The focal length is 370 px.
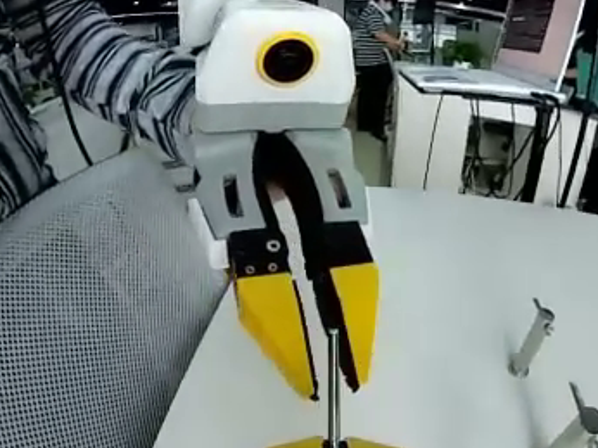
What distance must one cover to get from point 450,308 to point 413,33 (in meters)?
4.66

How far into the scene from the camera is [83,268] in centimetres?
23.5

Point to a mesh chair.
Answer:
[33, 426]

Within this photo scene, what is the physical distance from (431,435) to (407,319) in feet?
0.37

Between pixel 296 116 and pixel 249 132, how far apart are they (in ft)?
0.08

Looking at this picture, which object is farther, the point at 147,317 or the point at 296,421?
the point at 147,317

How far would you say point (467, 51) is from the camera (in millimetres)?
3134

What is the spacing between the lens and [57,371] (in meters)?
0.19

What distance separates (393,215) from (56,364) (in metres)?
0.41

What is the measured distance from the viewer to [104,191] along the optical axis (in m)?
0.27

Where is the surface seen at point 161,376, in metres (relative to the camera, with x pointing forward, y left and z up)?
(0.260, 0.112, -0.118)

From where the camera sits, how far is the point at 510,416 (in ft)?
0.66

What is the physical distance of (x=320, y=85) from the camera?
0.534ft

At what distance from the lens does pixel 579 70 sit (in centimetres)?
128.7

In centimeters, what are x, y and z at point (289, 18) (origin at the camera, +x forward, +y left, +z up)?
(13.7, 0.5, 8.7)

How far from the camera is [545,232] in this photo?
0.42 meters

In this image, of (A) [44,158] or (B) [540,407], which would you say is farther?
(A) [44,158]

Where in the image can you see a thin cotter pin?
(332, 391)

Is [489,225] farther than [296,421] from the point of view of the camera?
Yes
